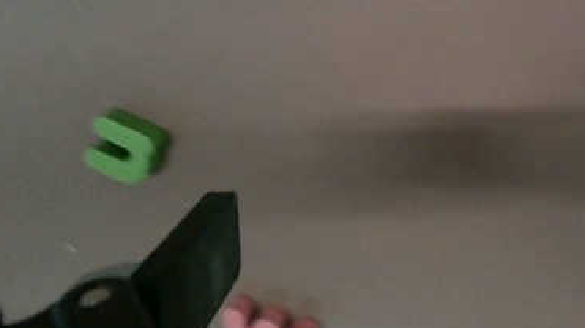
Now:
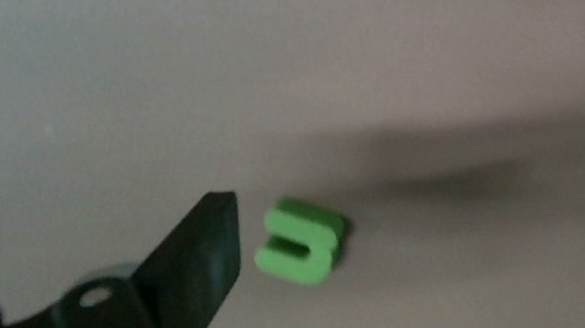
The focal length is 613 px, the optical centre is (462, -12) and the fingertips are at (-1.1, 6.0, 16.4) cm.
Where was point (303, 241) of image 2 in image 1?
[125, 146]
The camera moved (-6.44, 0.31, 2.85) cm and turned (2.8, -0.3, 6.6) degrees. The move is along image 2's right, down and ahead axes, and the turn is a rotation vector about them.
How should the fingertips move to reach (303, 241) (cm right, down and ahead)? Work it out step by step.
In image 1: (125, 146)
Lens distortion: small
With the camera's turn undone = (125, 146) rotated by (-2.8, 0.3, -6.6) degrees = (146, 216)
Parallax in x = 146 - 303 = -157 px
Pixels from centre = 146 - 462 = -316 px
Depth = (focal length * move right - pixels from centre * move ahead) / parallax = (613 * (-6.44) - (-316) * 2.85) / (-157) = (-3947.72 - (-900.6)) / (-157) = -3047.12 / (-157) = 19.4 cm
Right of the camera = (x - centre x) * depth / focal length = (303 - 462) * 19.4 / 613 = -5.0 cm
Down from the camera = (y - centre y) * depth / focal length = (241 - (-12)) * 19.4 / 613 = 8.0 cm
From the fingertips = (right, down, depth) - fingertips = (-5.0, 8.0, 19.4) - (-1.1, 6.0, 16.4) = (-3.9, 2.0, 3.0) cm
Would the fingertips close on that exact spot? no
